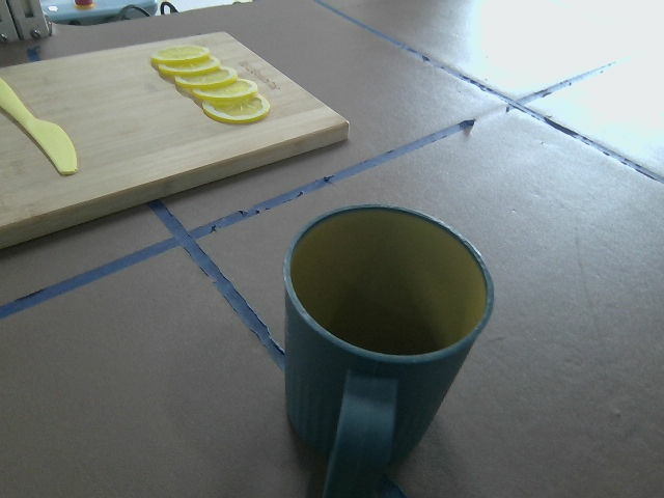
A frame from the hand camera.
Operator: Of pixel (67, 172) and pixel (606, 112), which sits deeper in the scene?
Robot: pixel (606, 112)
Operator: Can you tell if pixel (573, 312) is more than 6 inches away from the camera? Write 1 for yes and 0 for no.
Robot: 1
Operator: Is pixel (110, 294) further away from the camera than pixel (249, 161)? Write 1 for yes and 0 for no.
Robot: 0
Operator: In this picture, how far from the camera is pixel (284, 222) (inches)?
Robot: 13.9 inches
Operator: What depth does the camera see pixel (431, 205) at (inches)?
Robot: 15.2 inches
Operator: In three-dimensional space, how far apart are pixel (249, 161) and pixel (110, 294) (inches)?
Robot: 6.1 inches
